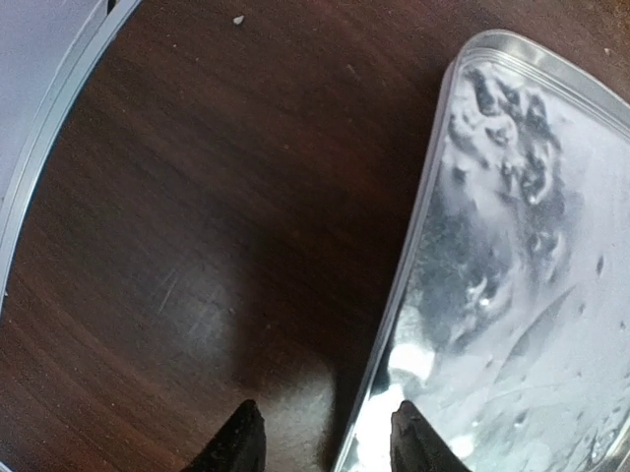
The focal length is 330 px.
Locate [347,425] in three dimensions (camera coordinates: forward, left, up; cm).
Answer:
(10.8, -0.9, -6.5)

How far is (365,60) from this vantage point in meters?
0.088

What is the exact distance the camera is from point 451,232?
98 millimetres

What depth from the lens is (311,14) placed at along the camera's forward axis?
0.085m

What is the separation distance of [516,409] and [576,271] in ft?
0.203

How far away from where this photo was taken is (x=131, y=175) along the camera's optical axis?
0.295 feet

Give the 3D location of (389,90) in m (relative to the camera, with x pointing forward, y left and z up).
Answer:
(0.090, -0.020, 0.046)

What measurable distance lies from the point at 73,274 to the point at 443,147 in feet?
0.430

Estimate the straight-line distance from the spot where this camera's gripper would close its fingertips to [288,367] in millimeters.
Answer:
21

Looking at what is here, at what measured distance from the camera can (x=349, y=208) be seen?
0.095 metres

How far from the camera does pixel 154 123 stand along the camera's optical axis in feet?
0.288

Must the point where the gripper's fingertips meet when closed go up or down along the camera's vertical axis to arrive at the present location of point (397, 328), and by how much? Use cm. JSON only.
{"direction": "up", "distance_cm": 2.6}

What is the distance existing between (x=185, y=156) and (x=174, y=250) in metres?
0.028

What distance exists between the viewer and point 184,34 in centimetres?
8.3

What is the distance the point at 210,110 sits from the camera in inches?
3.48

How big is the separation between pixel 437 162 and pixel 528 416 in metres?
0.116

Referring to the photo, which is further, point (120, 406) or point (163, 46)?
point (120, 406)

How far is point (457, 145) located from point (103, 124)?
0.369 ft

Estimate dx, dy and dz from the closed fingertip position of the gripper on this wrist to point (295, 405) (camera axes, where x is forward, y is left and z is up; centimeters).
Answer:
(1.3, 1.1, -0.3)

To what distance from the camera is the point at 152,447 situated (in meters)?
0.108

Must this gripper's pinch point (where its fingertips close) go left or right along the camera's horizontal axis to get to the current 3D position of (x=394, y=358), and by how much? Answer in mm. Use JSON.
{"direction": "right", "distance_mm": 22}

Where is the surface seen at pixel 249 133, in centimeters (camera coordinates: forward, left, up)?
(9.0, 2.1, 3.2)
